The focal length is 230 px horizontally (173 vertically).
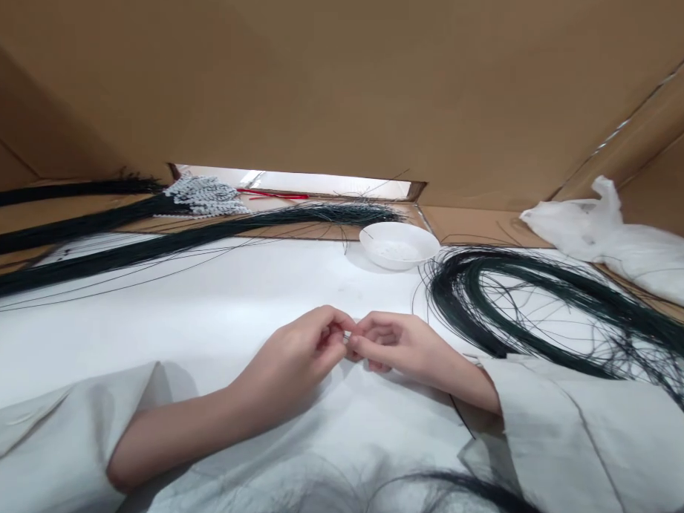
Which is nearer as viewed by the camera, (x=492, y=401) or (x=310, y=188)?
(x=492, y=401)

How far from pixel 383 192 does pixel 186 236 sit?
0.430 metres

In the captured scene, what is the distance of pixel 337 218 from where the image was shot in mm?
414

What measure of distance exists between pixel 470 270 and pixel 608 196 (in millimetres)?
282

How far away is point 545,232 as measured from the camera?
16.83 inches

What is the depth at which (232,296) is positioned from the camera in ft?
0.971

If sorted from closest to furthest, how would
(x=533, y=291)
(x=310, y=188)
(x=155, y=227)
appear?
(x=533, y=291), (x=155, y=227), (x=310, y=188)

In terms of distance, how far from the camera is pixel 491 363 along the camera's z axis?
7.10 inches

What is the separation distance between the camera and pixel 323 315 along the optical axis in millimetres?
198

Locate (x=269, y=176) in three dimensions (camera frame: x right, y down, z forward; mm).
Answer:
(-173, -260, 598)

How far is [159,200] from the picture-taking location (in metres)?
0.413

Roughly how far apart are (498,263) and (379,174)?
12.59 inches

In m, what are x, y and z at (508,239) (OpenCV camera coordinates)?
(0.324, -0.044, 0.424)

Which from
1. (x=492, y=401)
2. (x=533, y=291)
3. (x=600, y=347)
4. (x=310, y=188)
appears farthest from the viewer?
(x=310, y=188)

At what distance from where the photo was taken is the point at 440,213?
49.1cm

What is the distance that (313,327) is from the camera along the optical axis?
7.27 inches

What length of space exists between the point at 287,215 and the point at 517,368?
410mm

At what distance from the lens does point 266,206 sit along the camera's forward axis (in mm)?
466

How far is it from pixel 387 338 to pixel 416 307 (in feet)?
0.250

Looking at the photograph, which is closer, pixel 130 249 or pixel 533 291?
pixel 533 291

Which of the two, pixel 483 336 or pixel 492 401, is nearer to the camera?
pixel 492 401

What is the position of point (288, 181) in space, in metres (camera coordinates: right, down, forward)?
(-0.122, -0.233, 0.571)

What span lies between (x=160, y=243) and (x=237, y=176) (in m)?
0.316
